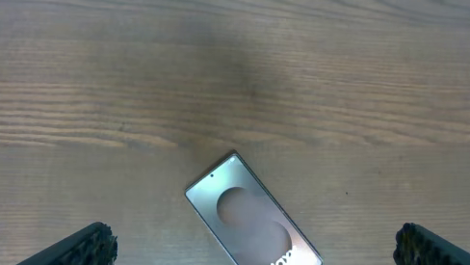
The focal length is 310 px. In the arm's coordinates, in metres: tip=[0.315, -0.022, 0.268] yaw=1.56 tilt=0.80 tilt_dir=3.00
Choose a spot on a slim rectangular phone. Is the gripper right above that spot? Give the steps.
Slim rectangular phone: pixel (273, 254)
Spot straight below the gripper: (223, 241)
Gap right in the image: about 0.056 m
Gap up in the image: about -0.013 m
Image right, in the arm's axes = (cos(yaw), sin(yaw)) = (cos(1.56), sin(1.56)) = (0.011, 1.000)
Image up, in the arm's axes = (-sin(yaw), cos(yaw)) = (-1.000, 0.011)
Move = gap right * image right + gap up * image up = 0.056 * (0.011, 1.000) + (-0.013) * (-1.000, 0.011) = (0.014, 0.056) m
Goal = tip + move = (0.315, -0.022) + (0.014, 0.056) = (0.329, 0.034) m
Length of the move = sqrt(0.014^2 + 0.056^2) = 0.058 m
Lined up (within 0.02 m)? 0.058 >= 0.02, so no
